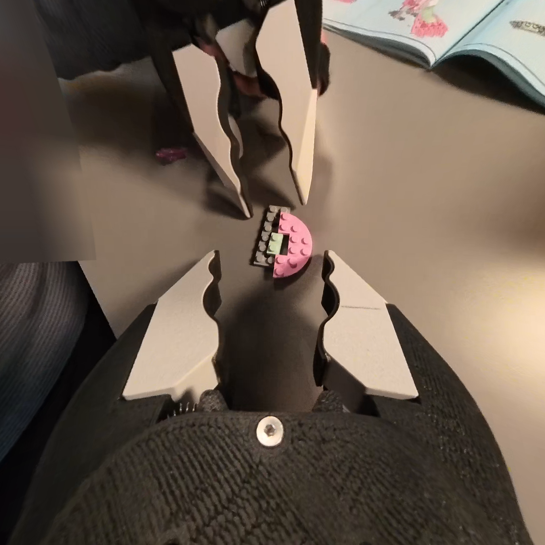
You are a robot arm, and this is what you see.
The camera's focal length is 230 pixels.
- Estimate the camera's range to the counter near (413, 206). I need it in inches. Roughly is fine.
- 6 in
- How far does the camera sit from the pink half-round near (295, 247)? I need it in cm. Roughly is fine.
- 15 cm
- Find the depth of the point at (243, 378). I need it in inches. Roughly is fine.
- 5 in
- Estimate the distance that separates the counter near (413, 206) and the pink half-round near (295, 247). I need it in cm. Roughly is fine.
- 9 cm
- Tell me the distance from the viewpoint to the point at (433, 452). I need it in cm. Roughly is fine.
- 5 cm
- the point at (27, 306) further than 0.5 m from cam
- no
